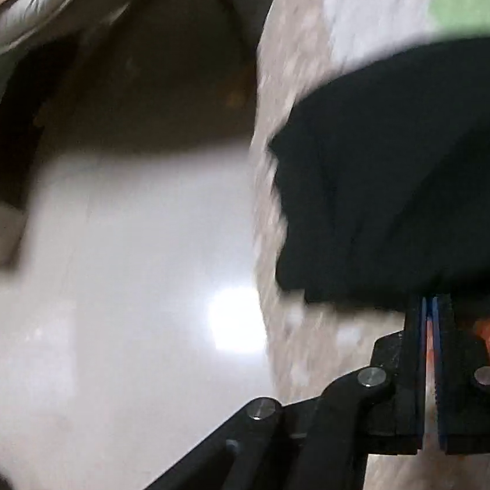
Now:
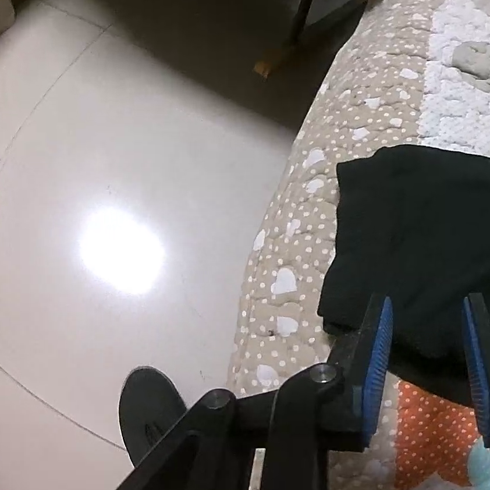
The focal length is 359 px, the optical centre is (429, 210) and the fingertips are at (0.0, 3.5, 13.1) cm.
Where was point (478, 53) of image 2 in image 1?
out of view
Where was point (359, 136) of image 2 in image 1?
[289, 103]
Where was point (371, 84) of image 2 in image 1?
[284, 50]
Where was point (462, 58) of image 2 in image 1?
out of view
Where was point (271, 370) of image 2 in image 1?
[299, 367]
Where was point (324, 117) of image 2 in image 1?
[263, 107]
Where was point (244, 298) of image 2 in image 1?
[263, 307]
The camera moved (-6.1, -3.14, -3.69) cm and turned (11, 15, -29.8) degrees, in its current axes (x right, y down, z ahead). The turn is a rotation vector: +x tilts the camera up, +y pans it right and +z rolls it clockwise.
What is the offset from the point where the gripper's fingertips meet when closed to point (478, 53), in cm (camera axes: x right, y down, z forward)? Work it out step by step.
Match in image 1: out of view, so can't triangulate
Depth ≈ 31.8 cm
Right of the camera ≈ 4.7 cm
Down from the camera ≈ -15.0 cm
Offset = (right, down, depth) - fingertips = (4.7, -15.0, 31.8) - (0.0, 3.5, 13.1) = (4.7, -18.5, 18.7) cm
Between the fingers? no
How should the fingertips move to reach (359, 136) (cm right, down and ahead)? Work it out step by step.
Match in image 1: (289, 103)
Lens distortion: significant, but it mostly cancels in the depth
With the camera's turn undone = (289, 103) rotated by (-11, -15, 29.8) degrees = (246, 81)
Parallax in x = 246 - 359 = -113 px
Pixels from centre = 246 - 429 = -183 px
Depth = (focal length · move right - pixels from centre · move ahead) / parallax = (359 · (-6.1) - (-183) · (-3.69)) / (-113) = (-2189.9 - 675.27) / (-113) = -2865.17 / (-113) = 25.4 cm
Right of the camera ≈ -5.0 cm
Down from the camera ≈ -5.4 cm
Offset = (right, down, depth) - fingertips = (-5.0, -5.4, 25.4) - (0.0, 3.5, 13.1) = (-5.0, -8.9, 12.3) cm
Between the fingers? no
